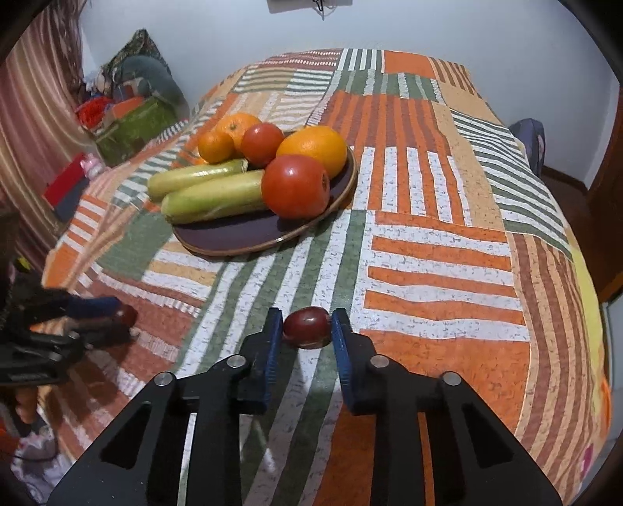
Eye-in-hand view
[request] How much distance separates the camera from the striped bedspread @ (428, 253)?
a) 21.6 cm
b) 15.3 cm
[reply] b
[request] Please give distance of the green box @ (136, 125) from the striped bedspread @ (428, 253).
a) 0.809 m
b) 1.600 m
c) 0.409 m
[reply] b
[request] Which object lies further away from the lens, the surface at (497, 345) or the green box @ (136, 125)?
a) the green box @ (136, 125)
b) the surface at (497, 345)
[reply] a
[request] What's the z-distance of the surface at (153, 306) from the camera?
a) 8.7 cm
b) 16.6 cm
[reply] b
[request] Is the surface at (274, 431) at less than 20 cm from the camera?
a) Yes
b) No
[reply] a
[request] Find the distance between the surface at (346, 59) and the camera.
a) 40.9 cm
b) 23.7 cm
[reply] a
